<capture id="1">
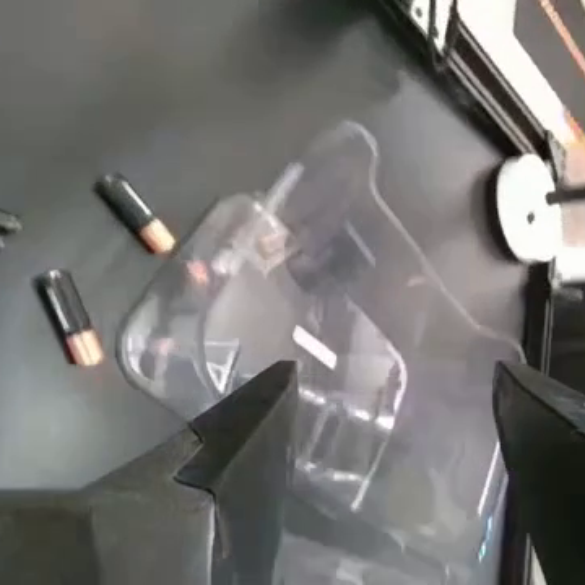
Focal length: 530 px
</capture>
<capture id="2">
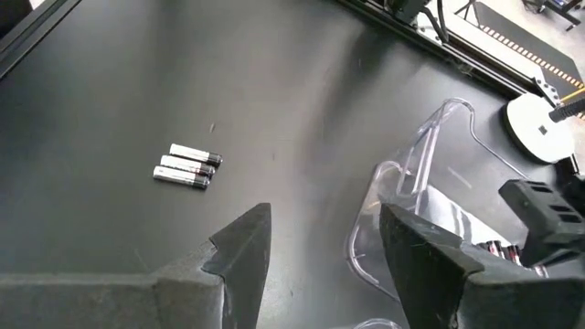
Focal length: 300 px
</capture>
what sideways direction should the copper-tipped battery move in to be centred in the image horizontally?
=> right
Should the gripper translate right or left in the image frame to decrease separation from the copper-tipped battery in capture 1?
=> left
